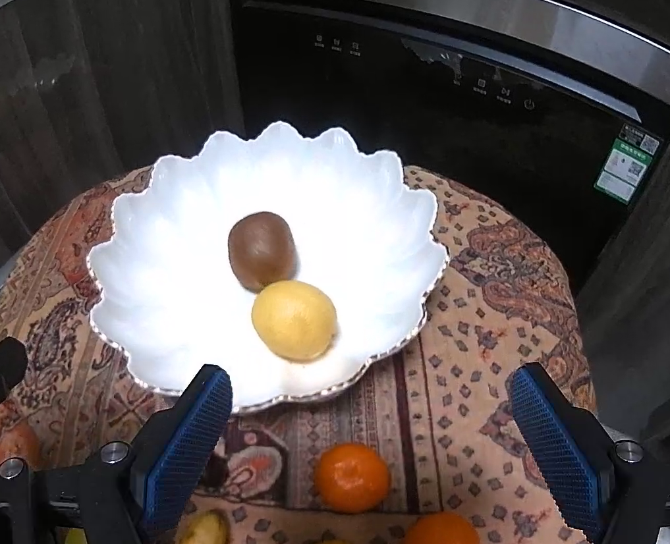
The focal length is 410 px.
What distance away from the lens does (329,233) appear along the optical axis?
0.38 metres

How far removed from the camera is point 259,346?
1.027 ft

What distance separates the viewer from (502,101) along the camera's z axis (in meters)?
0.38

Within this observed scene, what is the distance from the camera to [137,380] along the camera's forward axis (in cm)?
22.7

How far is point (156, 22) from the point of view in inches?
18.25

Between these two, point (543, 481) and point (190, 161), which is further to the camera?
point (190, 161)

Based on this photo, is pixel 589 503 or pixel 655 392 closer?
pixel 589 503

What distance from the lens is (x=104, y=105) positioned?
0.47 m

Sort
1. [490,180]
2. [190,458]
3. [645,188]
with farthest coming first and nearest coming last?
[490,180] → [645,188] → [190,458]

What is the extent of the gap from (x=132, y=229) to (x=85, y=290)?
0.09 m

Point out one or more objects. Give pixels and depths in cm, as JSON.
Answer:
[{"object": "patterned cloth", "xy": [496, 329], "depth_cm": 31.9}, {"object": "white bowl", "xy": [146, 263], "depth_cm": 33.3}, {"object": "kiwi", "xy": [260, 251], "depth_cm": 31.9}, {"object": "lemon", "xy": [294, 320], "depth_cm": 27.1}]

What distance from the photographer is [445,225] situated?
1.297 ft

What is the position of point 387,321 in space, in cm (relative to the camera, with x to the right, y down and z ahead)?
(3.8, 3.6, 29.3)

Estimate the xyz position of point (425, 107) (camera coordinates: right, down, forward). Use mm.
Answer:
(105, -193, 443)

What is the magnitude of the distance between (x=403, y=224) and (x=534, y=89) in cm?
20.0

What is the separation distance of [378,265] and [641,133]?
29.1cm

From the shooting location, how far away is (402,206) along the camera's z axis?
0.34m

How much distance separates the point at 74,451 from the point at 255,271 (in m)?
0.22
